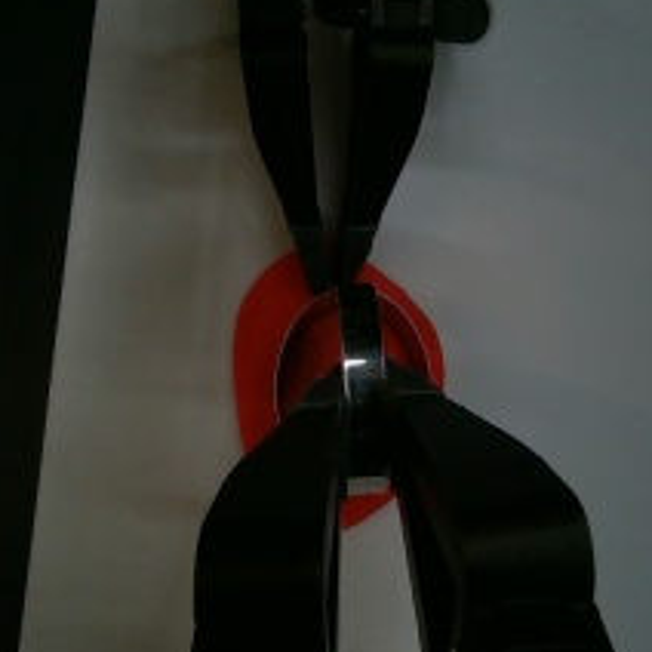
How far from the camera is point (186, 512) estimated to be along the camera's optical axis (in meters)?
0.193

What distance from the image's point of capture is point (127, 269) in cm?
20.2

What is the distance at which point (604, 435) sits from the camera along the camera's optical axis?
0.196m

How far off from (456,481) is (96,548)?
6.51 inches

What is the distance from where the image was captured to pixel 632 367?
19.9cm

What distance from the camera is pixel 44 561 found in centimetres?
19.2

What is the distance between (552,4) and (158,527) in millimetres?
240

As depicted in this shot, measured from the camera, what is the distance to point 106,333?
7.88 inches

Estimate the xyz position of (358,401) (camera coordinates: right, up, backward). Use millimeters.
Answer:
(8, -14, -118)

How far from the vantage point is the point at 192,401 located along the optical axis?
0.645ft

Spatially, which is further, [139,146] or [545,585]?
[139,146]

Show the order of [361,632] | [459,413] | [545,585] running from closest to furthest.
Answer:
[545,585], [459,413], [361,632]

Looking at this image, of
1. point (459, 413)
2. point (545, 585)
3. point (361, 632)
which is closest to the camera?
point (545, 585)

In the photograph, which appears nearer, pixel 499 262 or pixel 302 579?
pixel 302 579

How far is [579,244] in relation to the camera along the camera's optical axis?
8.02 inches

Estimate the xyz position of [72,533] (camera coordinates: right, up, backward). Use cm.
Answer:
(-10.1, -6.2, -19.2)

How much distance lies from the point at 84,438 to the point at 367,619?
126 mm

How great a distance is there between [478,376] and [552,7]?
13.1 cm

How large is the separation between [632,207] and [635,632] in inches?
5.21

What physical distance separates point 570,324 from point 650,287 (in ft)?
0.124

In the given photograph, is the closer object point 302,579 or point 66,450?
point 302,579

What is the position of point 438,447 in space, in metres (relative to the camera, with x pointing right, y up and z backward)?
(0.021, -0.017, -0.091)

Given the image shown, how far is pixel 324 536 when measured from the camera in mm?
72
